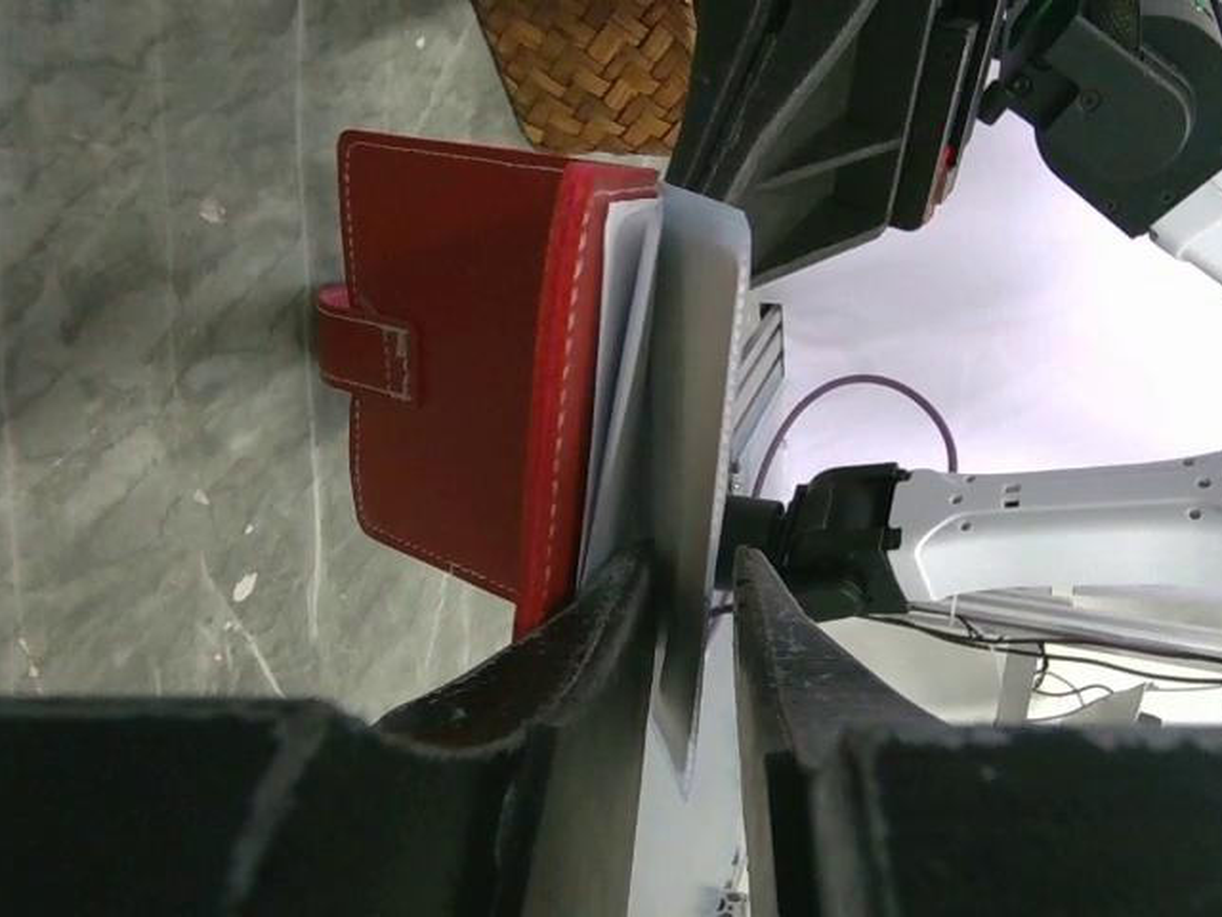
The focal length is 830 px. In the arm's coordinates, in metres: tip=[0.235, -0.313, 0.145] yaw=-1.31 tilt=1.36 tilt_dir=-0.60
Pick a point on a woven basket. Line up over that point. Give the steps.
Woven basket: at (592, 56)
Where the gripper would land: (137, 504)
Gap right in the picture ≈ 0.144 m
Gap up in the picture ≈ 0.129 m
Picture right, in the arm's axes = (cos(yaw), sin(yaw)) = (cos(-1.31), sin(-1.31)) = (0.258, -0.966)
Picture up, in the arm's axes = (-sin(yaw), cos(yaw)) = (0.966, 0.258)
Move = gap right · picture right + gap up · picture up = 0.144 · (0.258, -0.966) + 0.129 · (0.966, 0.258) = (0.162, -0.106) m
New position = tip + move = (0.235, -0.313) + (0.162, -0.106) = (0.397, -0.419) m
Length of the move = √(0.162² + (-0.106)²) = 0.194 m
Lined up to begin with (within 0.02 m)? 0.194 ≥ 0.02, so no
